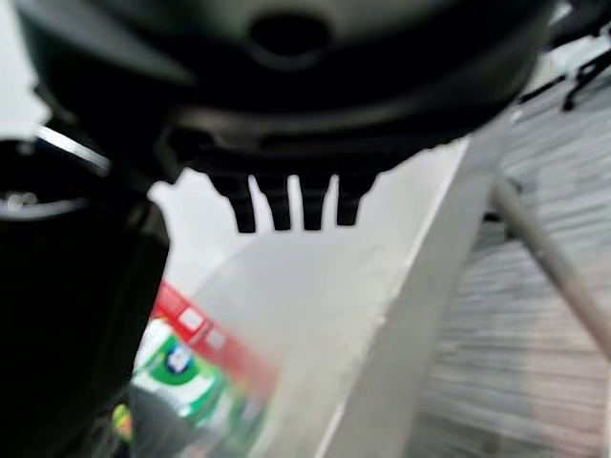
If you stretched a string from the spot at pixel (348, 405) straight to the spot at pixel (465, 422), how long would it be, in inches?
40.4 inches.
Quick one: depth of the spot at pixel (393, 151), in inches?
2.7 inches.
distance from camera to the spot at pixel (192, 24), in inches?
1.7 inches.
